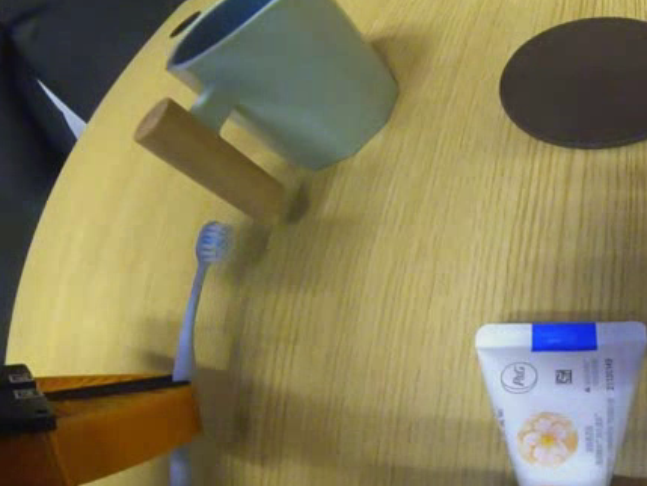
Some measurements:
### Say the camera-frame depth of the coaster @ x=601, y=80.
0.163 m.

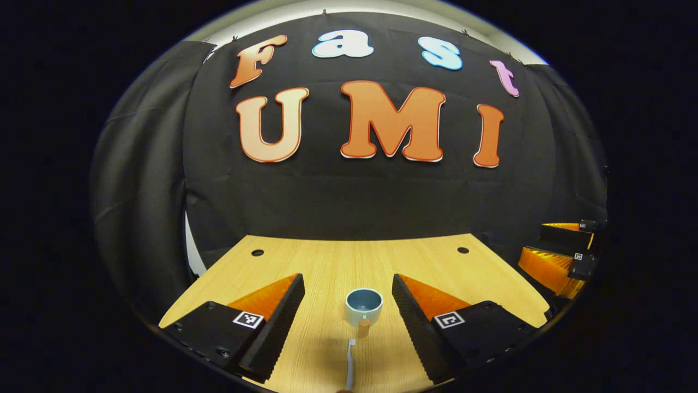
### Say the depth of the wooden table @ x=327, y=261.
0.553 m.

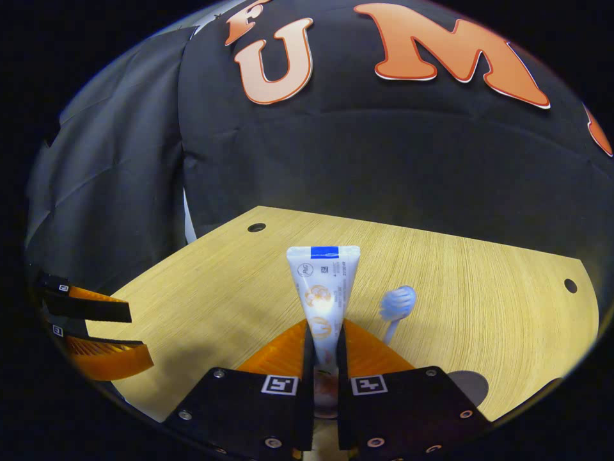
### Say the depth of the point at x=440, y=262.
0.308 m.

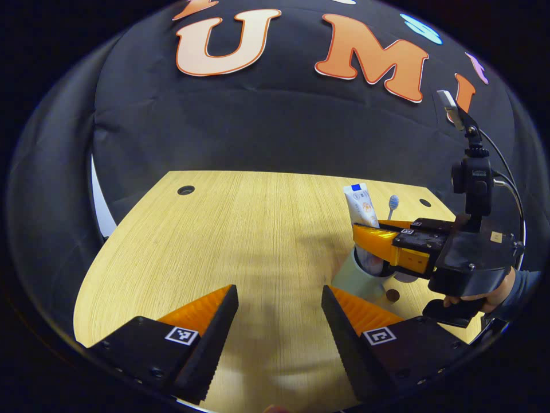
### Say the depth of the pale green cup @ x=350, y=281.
0.225 m.

